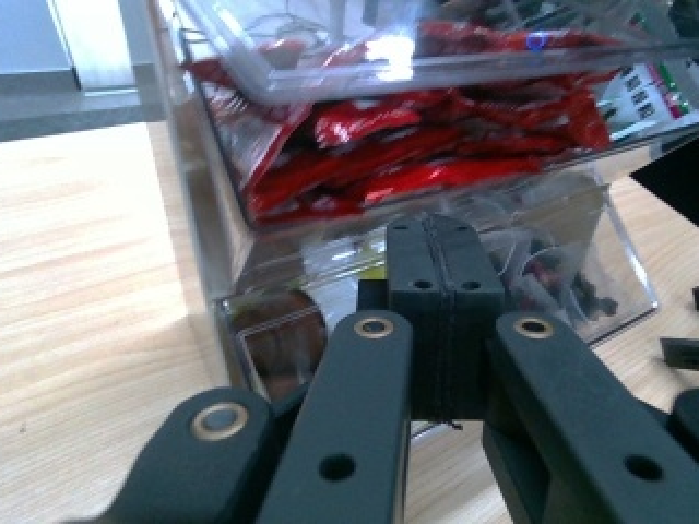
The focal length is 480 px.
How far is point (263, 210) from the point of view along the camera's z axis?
118mm

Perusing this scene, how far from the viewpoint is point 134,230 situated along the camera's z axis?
15.72 inches

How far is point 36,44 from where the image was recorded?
153.8cm

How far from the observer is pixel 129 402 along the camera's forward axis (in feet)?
0.992

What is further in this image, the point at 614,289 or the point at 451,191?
the point at 614,289

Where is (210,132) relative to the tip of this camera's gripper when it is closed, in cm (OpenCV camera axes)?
(-5.7, -3.7, 2.1)

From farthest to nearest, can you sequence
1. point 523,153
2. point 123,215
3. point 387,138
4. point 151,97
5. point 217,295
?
1. point 123,215
2. point 217,295
3. point 151,97
4. point 523,153
5. point 387,138

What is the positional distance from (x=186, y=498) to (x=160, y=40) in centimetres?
13.5

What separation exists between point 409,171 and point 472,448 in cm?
23.5

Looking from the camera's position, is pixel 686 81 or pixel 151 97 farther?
pixel 686 81

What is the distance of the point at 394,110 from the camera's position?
0.392ft

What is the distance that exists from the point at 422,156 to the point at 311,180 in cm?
3.3

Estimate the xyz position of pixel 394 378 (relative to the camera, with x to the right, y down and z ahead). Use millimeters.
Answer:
(6, 16, 64)

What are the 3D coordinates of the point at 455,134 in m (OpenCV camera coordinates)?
(0.030, -0.036, 0.132)

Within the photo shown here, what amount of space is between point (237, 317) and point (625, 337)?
32.7 cm

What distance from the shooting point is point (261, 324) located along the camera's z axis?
0.726ft

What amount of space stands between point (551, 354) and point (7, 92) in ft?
6.325

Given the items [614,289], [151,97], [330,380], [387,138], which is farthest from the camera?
[614,289]

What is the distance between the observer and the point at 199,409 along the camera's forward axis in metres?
0.063

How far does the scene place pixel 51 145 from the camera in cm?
46.1

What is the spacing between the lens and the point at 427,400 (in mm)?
90

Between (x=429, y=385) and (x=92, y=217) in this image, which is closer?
(x=429, y=385)

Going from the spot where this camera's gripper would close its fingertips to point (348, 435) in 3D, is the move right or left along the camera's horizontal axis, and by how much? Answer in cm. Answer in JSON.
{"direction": "left", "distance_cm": 2.1}

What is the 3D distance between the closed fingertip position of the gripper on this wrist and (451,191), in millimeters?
34

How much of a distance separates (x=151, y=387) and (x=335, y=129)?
25.6 centimetres

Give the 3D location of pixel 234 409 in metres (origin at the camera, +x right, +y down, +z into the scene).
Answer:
(-0.015, 0.019, 0.063)

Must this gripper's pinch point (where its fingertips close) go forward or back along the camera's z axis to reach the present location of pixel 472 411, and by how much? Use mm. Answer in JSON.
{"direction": "back", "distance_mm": 20}
